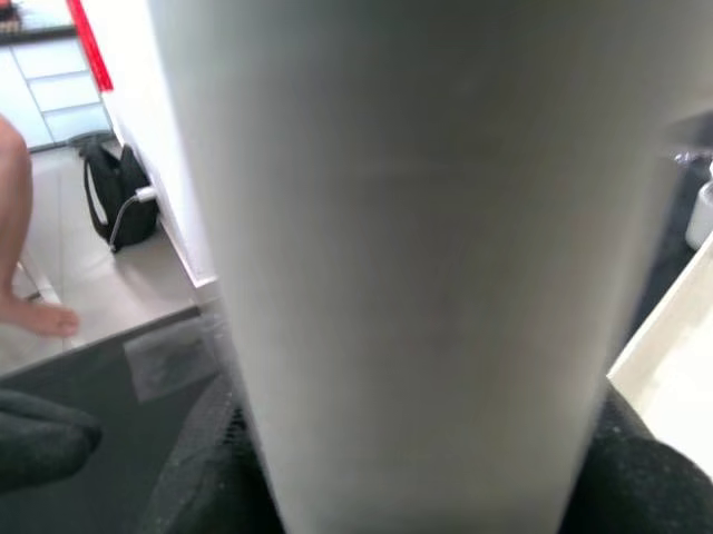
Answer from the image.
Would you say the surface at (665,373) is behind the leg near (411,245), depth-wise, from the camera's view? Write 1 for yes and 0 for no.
1

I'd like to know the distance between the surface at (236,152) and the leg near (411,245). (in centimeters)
2.2 centimeters

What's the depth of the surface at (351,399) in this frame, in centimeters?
Roughly 6.1 centimeters.

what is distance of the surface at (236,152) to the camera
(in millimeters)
I'd estimate 51 millimeters.

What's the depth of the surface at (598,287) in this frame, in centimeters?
The surface at (598,287) sits about 5.3 centimeters away.

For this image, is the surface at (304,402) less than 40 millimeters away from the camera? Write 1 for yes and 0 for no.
0

